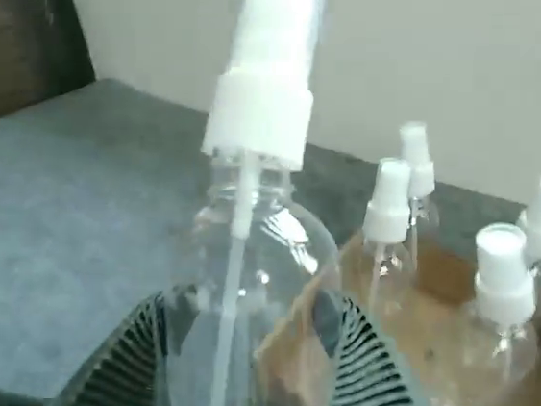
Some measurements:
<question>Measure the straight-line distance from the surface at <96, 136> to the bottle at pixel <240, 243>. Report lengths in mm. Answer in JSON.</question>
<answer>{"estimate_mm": 520}</answer>
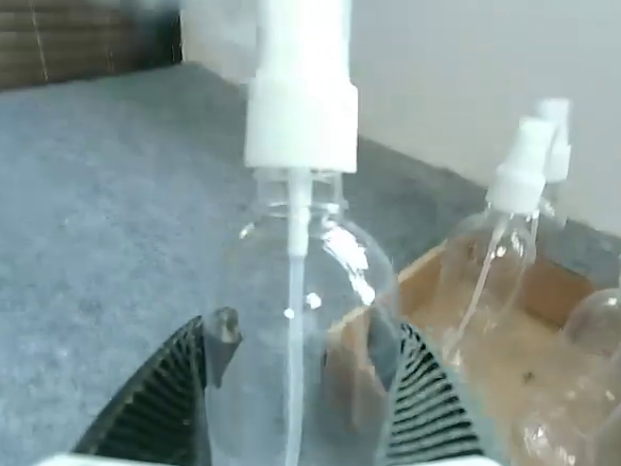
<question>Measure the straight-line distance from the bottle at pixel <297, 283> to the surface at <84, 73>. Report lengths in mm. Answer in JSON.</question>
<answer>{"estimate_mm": 673}</answer>
